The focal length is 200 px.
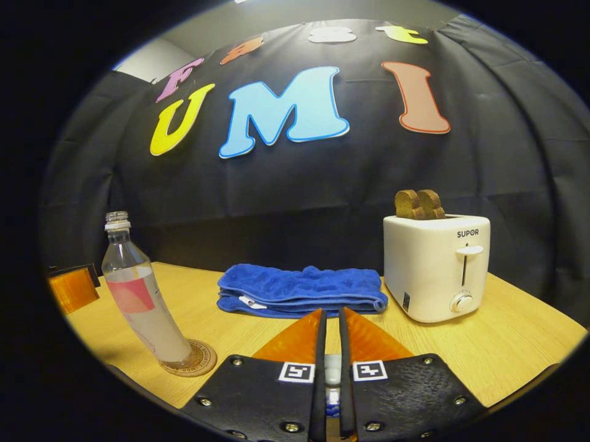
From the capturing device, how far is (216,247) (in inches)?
20.87

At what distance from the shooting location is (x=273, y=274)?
0.43 m

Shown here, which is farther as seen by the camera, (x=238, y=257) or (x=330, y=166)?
(x=238, y=257)

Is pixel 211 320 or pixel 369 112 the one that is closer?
pixel 211 320

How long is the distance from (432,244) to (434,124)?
44.4cm

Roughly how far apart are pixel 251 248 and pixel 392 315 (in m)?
0.38

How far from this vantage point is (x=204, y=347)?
19.2 centimetres

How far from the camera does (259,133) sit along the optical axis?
464mm

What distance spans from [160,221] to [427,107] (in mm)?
912

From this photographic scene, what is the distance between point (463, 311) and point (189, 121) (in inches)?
34.30

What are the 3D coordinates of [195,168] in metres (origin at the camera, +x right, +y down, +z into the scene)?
(-0.307, -0.178, 0.524)

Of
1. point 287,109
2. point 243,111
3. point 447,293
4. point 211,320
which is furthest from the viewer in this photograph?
point 243,111

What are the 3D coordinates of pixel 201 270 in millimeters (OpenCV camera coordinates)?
(-307, 174, 569)

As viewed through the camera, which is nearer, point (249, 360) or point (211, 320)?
point (249, 360)

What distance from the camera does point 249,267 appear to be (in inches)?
17.64

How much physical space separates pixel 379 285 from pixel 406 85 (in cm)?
62.6

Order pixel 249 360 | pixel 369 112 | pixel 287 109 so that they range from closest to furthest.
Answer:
1. pixel 249 360
2. pixel 369 112
3. pixel 287 109

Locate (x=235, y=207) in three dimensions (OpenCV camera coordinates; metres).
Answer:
(-0.155, -0.041, 0.495)

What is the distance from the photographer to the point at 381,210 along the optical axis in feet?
1.39

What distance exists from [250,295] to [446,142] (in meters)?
0.63

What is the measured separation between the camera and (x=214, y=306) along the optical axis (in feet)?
1.09

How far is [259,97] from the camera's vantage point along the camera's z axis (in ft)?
1.53

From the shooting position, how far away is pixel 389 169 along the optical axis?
1.353 ft
